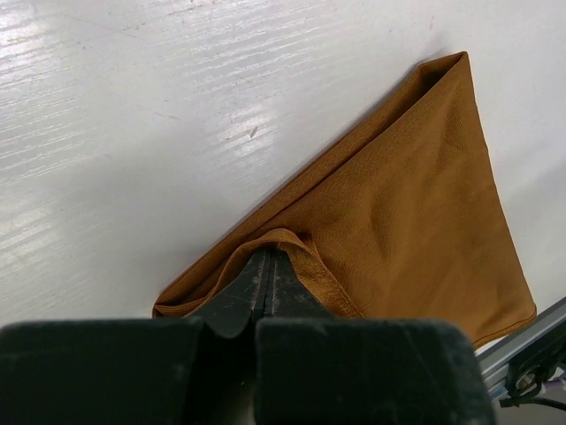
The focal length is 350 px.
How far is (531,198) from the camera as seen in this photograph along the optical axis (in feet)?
0.759

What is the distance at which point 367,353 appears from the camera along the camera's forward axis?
0.032 m

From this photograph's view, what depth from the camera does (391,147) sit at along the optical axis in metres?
0.155

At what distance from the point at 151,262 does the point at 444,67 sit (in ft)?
0.479

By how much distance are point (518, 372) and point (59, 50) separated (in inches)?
18.55

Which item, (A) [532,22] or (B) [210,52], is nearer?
(B) [210,52]

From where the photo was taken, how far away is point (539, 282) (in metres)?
0.297

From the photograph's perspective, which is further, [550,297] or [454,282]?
[550,297]

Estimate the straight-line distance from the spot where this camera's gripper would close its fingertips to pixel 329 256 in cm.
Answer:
3.6

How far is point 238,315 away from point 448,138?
0.144 metres

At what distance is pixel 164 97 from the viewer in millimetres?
112

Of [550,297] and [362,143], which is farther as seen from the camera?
[550,297]

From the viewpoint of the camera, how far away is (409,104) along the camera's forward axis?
0.498ft

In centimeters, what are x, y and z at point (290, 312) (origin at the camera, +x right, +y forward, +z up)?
(0.1, 8.0, -2.2)

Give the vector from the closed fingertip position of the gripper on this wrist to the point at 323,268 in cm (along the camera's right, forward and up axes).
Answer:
(2.4, 2.1, -0.9)

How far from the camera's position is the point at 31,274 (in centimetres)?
11.9

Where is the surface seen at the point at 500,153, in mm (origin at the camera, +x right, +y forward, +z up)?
(124, 197, 37)

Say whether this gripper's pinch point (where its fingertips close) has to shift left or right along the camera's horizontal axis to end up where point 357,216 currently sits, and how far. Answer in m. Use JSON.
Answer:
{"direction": "right", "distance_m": 0.041}

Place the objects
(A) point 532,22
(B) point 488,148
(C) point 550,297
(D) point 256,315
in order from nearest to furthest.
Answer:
(D) point 256,315
(A) point 532,22
(B) point 488,148
(C) point 550,297

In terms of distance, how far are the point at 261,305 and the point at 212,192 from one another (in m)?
0.061

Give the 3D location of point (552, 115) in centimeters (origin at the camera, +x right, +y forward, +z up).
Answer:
(15.7, 20.1, 6.0)

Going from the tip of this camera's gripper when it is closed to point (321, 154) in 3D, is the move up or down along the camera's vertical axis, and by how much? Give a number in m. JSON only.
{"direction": "up", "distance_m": 0.043}

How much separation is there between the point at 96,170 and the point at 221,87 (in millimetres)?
50

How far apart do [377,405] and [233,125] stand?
11.1 centimetres

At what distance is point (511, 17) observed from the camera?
0.156 meters

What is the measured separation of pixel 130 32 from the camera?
10.0 centimetres

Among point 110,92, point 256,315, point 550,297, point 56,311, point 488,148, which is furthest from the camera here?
point 550,297
